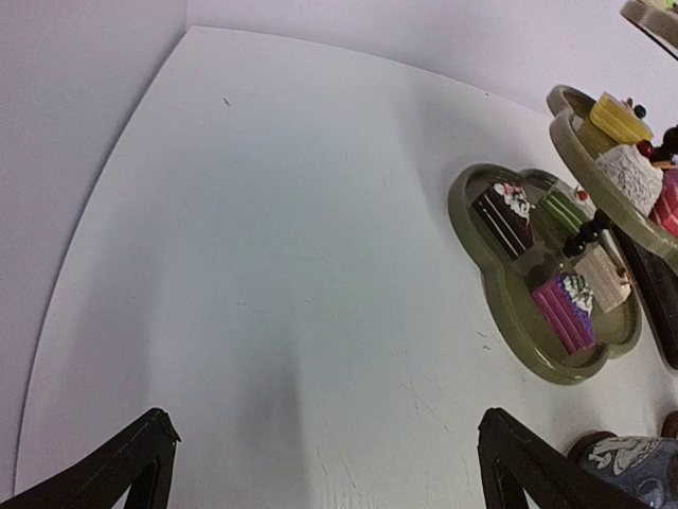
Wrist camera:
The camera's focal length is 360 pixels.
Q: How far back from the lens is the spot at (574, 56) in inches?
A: 19.1
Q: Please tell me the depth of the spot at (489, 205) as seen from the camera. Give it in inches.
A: 12.7
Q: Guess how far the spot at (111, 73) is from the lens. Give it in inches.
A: 9.9
